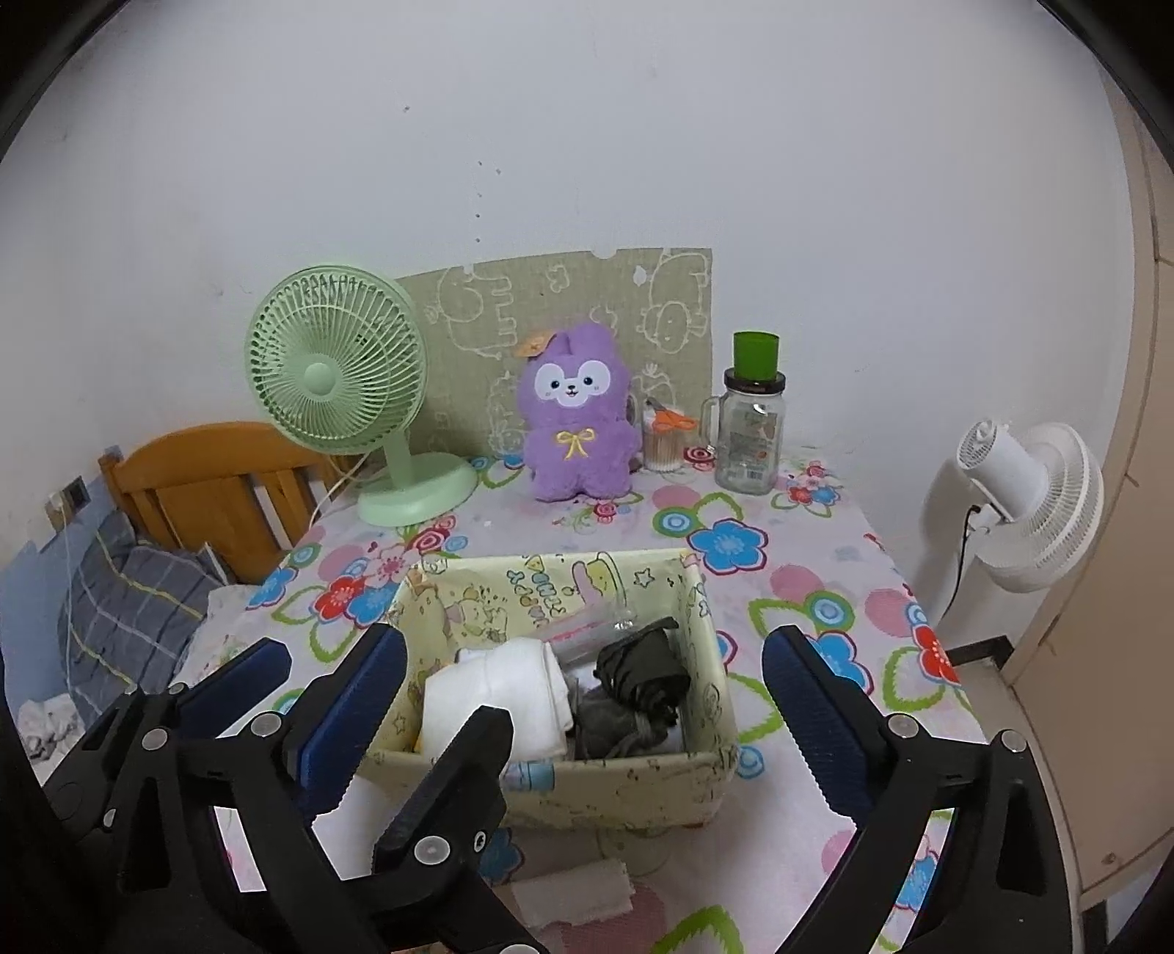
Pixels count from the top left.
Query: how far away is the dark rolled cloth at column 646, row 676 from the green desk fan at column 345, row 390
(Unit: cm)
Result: 37.7 cm
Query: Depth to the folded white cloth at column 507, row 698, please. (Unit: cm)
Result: 22.0 cm
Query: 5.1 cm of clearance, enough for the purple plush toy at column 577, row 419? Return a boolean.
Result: False
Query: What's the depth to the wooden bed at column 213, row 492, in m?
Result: 0.714 m
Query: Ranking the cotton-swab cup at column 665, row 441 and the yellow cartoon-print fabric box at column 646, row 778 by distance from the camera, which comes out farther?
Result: The cotton-swab cup
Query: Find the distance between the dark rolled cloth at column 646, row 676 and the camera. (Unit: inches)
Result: 8.8 in
